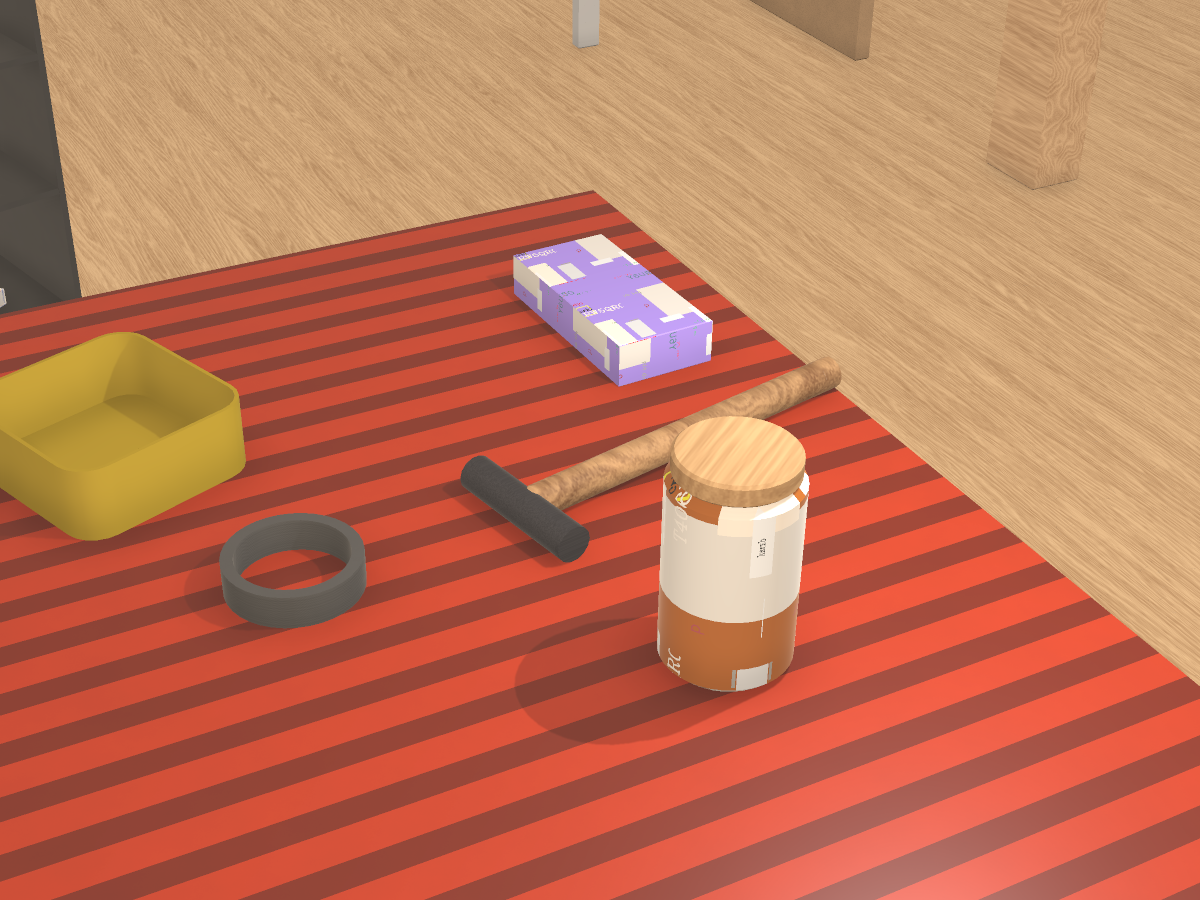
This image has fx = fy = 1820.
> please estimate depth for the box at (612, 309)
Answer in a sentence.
The camera's distance to the box at (612, 309) comes out to 1.43 metres.
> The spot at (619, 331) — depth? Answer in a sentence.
Relative to the camera, the spot at (619, 331) sits at a depth of 1.40 metres.
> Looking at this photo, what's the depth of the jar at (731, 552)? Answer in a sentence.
The range from the camera to the jar at (731, 552) is 1.04 metres.
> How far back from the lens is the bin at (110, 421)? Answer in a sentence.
The camera sees the bin at (110, 421) at a depth of 1.35 metres.
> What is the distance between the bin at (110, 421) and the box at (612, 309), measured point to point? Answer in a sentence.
Taking depth into account, the bin at (110, 421) and the box at (612, 309) are 0.39 metres apart.
